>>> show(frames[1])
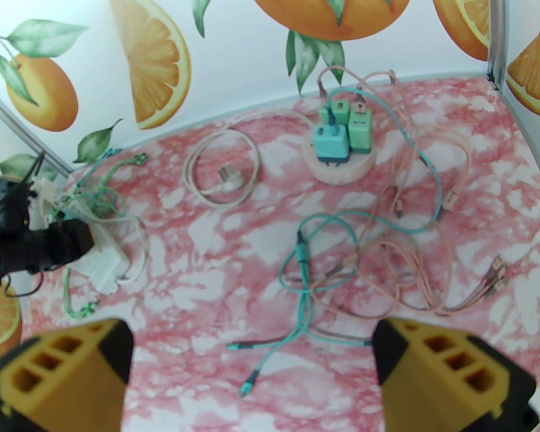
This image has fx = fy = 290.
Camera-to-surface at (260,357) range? 28.1 centimetres
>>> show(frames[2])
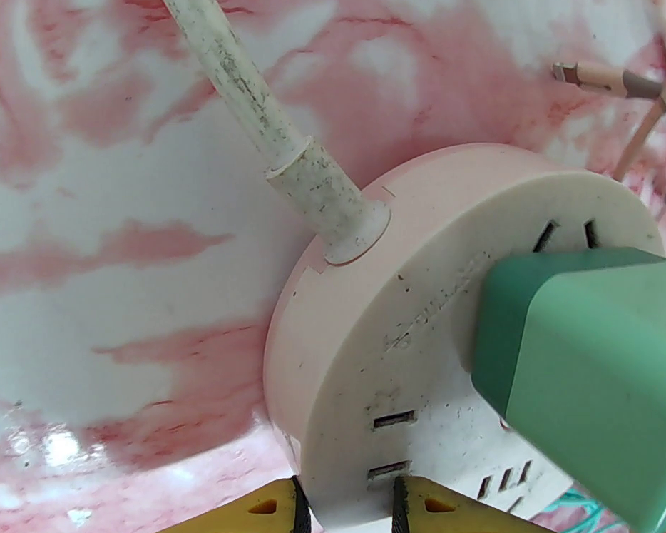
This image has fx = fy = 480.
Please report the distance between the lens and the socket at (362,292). 7.4 centimetres
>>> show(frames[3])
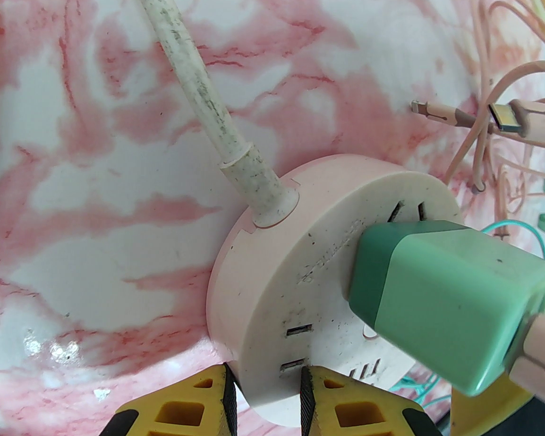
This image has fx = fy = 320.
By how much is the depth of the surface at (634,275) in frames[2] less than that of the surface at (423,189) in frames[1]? 23.1 centimetres
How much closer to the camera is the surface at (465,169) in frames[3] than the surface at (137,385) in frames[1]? 14.3 centimetres
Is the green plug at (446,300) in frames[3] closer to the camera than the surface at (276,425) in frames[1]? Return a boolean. True
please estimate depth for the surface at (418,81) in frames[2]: 9.7 centimetres
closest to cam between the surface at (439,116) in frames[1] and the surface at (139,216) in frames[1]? The surface at (439,116) in frames[1]
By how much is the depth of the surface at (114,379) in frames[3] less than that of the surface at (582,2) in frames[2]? 2.5 centimetres
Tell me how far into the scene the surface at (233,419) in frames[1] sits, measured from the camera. 24.8 centimetres
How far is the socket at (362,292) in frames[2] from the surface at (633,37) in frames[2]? 14.0 centimetres
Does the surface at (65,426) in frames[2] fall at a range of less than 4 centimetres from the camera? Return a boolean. False
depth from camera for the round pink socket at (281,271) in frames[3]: 7.3 centimetres
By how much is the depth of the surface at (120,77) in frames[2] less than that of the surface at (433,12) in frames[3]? 5.0 centimetres
